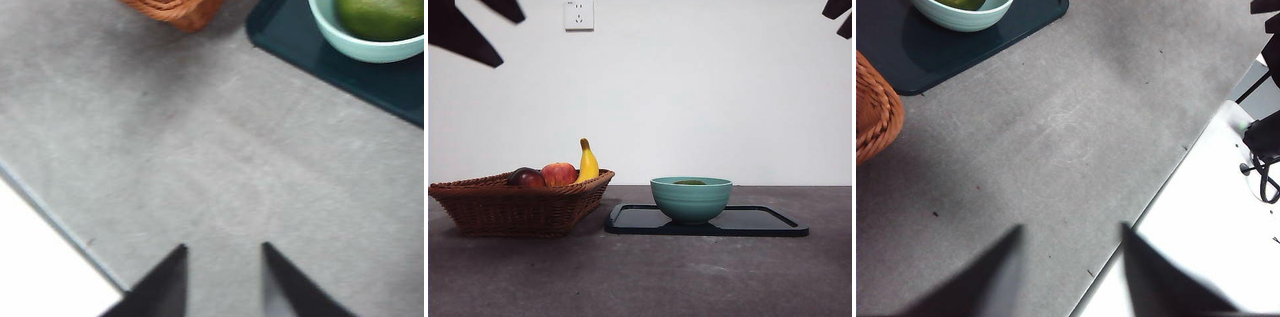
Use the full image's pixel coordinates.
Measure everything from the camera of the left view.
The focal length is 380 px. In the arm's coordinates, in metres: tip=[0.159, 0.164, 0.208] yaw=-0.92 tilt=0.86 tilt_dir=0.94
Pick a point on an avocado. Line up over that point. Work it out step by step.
Avocado: pixel (388, 4)
Spot straight below the gripper: (300, 308)
Gap right in the picture ~ 0.091 m
Gap up in the picture ~ 0.217 m
Picture right, in the arm's axes = (cos(yaw), sin(yaw)) = (cos(-0.92), sin(-0.92)) = (0.606, -0.796)
Picture up, in the arm's axes = (-sin(yaw), cos(yaw)) = (0.796, 0.606)
Move = gap right * picture right + gap up * picture up = 0.091 * (0.606, -0.796) + 0.217 * (0.796, 0.606) = (0.228, 0.059) m
Goal = tip + move = (0.159, 0.164) + (0.228, 0.059) = (0.387, 0.223) m
Distance to move = sqrt(0.228**2 + 0.059**2) = 0.236 m
Already lined up (within 0.02 m)? 0.236 >= 0.02, so no
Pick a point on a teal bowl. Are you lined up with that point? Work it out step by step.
Teal bowl: pixel (330, 26)
Spot straight below the gripper: (300, 308)
Gap right in the picture ~ 0.046 m
Gap up in the picture ~ 0.202 m
Picture right, in the arm's axes = (cos(yaw), sin(yaw)) = (cos(-0.92), sin(-0.92)) = (0.606, -0.796)
Picture up, in the arm's axes = (-sin(yaw), cos(yaw)) = (0.796, 0.606)
Move = gap right * picture right + gap up * picture up = 0.046 * (0.606, -0.796) + 0.202 * (0.796, 0.606) = (0.189, 0.086) m
Goal = tip + move = (0.159, 0.164) + (0.189, 0.086) = (0.348, 0.250) m
Distance to move = sqrt(0.189**2 + 0.086**2) = 0.208 m
Lined up (within 0.02 m)? 0.208 >= 0.02, so no
